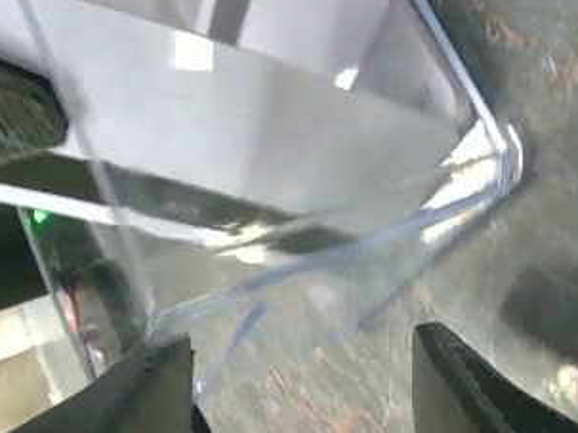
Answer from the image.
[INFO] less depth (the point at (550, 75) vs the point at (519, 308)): point at (550, 75)
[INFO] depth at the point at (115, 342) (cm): 45.7
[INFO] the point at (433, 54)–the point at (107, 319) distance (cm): 35.0
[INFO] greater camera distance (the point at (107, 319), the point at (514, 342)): point at (107, 319)
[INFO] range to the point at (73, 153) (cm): 14.5
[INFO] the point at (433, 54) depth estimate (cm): 13.8
